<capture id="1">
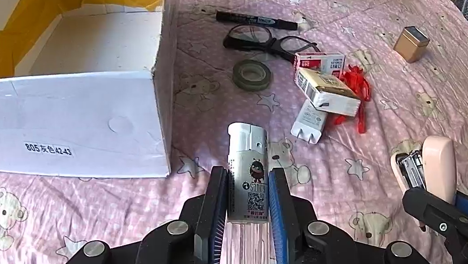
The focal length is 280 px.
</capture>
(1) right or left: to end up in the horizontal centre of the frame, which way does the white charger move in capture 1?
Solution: left
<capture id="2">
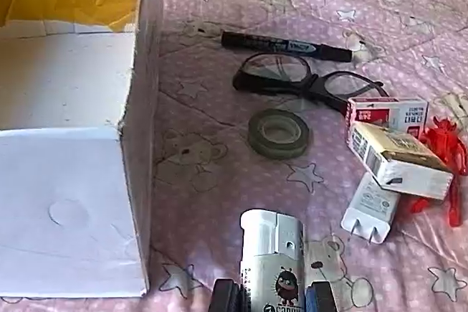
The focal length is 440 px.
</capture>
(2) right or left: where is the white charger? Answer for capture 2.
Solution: right
